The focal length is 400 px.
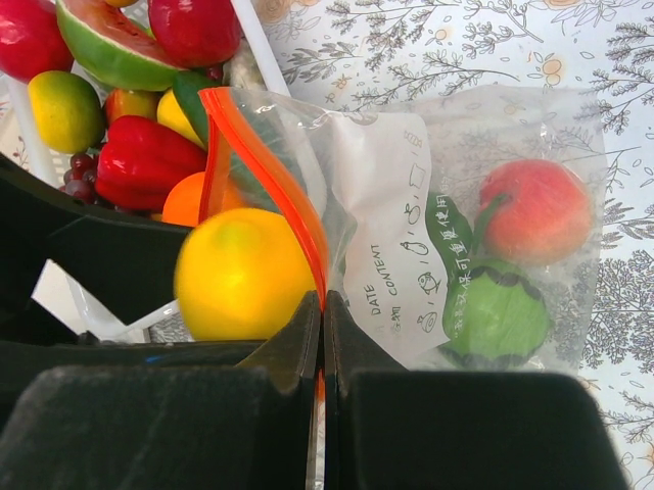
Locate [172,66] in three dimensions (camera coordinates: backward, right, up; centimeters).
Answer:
(-34.0, -13.2, 15.6)

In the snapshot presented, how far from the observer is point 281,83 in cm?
28.3

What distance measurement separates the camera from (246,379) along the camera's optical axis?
0.034 metres

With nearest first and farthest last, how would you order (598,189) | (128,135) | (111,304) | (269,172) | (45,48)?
(269,172) → (111,304) → (598,189) → (128,135) → (45,48)

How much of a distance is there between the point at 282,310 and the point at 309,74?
307mm

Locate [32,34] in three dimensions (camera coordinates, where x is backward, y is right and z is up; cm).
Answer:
(-34.9, -26.0, 18.9)

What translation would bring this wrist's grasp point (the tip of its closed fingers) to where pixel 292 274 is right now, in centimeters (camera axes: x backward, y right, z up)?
(-0.6, -1.2, 1.0)

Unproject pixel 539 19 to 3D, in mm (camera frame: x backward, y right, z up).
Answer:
(-313, 167, 182)

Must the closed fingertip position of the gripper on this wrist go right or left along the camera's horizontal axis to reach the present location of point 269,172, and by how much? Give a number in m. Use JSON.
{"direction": "left", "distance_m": 0.018}

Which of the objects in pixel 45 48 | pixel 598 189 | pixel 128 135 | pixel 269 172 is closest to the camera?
pixel 269 172

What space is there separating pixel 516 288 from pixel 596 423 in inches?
11.59

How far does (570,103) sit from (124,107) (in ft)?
1.239

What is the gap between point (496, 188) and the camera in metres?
0.312

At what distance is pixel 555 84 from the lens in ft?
1.016

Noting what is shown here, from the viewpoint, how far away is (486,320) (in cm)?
29.9

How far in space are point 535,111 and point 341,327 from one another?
0.964 feet

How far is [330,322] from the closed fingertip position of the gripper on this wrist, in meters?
0.040

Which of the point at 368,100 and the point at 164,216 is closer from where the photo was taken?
the point at 164,216

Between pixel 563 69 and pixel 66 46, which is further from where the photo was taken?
pixel 66 46

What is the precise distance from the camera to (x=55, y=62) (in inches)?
14.49

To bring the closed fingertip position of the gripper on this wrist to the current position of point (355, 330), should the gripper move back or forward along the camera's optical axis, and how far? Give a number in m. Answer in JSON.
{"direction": "back", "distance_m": 0.047}

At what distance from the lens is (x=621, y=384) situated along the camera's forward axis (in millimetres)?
296

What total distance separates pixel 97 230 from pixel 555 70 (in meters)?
0.336

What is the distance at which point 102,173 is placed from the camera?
0.323 meters

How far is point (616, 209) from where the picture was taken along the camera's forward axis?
296 millimetres

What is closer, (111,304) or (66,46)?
(111,304)

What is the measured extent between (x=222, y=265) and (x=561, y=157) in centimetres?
27.9
